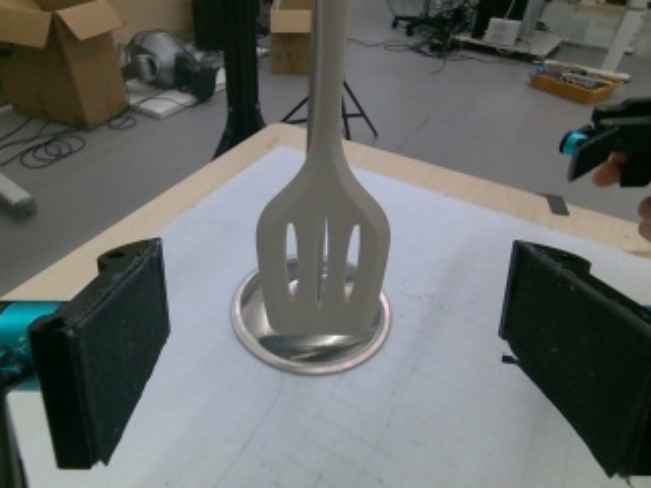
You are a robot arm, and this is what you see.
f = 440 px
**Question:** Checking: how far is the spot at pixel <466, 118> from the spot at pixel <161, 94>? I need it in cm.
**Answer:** 158

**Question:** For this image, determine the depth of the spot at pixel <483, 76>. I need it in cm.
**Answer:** 281

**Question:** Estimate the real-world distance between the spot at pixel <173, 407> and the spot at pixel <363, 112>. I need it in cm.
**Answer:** 194

